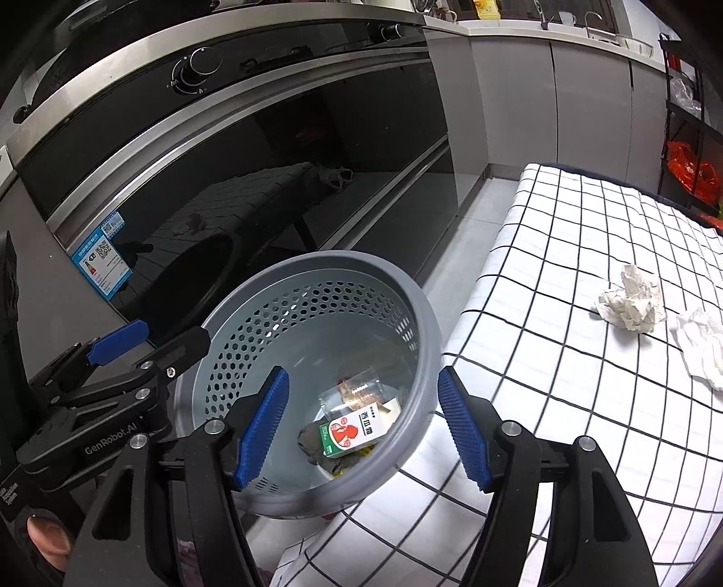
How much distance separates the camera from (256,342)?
0.344 m

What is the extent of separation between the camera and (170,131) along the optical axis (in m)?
0.201

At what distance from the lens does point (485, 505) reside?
0.128 meters

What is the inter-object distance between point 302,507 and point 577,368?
8.66 inches

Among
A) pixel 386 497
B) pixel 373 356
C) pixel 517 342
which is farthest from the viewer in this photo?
pixel 373 356

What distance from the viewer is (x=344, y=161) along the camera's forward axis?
0.427 metres

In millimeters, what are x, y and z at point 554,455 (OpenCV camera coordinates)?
(61, 47, 63)

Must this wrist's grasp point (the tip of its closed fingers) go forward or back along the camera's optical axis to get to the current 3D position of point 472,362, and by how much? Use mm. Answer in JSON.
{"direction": "forward", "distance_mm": 66}

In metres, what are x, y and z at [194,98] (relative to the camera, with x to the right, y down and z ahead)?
(-0.192, -0.240, 0.204)

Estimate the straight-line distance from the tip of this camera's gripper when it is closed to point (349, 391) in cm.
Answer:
32.0

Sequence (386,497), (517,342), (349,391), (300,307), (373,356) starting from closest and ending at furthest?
1. (386,497)
2. (517,342)
3. (300,307)
4. (373,356)
5. (349,391)

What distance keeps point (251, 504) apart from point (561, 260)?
35.0cm

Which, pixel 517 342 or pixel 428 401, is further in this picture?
pixel 517 342

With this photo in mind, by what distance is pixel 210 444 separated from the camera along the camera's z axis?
0.210ft

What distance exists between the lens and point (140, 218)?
21.0cm

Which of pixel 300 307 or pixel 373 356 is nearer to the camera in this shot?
pixel 300 307

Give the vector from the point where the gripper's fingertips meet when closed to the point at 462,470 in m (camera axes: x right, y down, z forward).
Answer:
(0.063, 0.068, 0.019)

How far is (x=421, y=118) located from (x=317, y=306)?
0.565 meters

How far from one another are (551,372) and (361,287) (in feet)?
0.688

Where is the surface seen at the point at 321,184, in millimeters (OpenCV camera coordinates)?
(-66, -196, 405)

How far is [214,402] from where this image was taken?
0.272 metres

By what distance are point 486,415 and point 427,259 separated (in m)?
0.800

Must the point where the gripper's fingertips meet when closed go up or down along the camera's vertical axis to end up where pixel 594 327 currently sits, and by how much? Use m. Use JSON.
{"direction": "up", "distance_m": 0.020}

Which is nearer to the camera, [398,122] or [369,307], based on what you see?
[369,307]

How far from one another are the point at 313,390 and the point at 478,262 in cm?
69.2

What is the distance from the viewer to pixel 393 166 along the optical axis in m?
0.542

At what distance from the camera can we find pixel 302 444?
387mm
